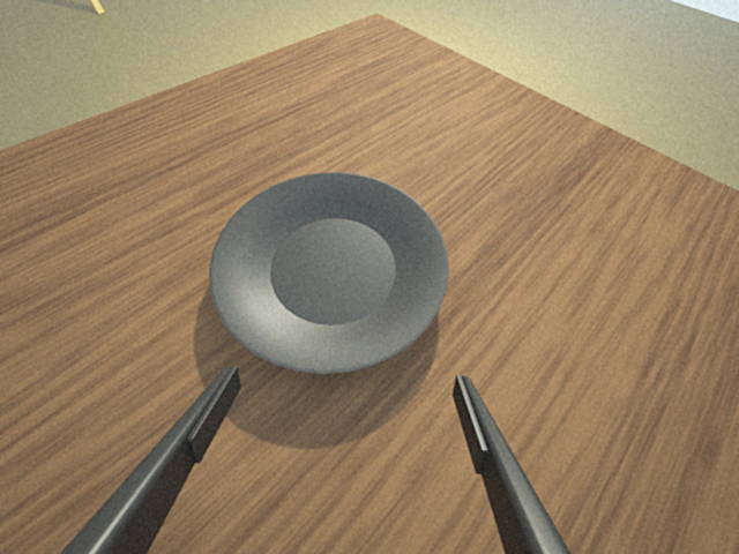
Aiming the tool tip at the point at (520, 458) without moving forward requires 0.109 meters to the right and 0.098 meters down.
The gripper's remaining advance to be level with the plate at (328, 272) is 0.136 meters.
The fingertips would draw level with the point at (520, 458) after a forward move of 0.033 meters.
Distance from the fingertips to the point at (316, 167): 0.262 meters.
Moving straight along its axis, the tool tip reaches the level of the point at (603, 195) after 0.240 meters.
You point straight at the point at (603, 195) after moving 0.260 meters to the right and 0.039 meters up.
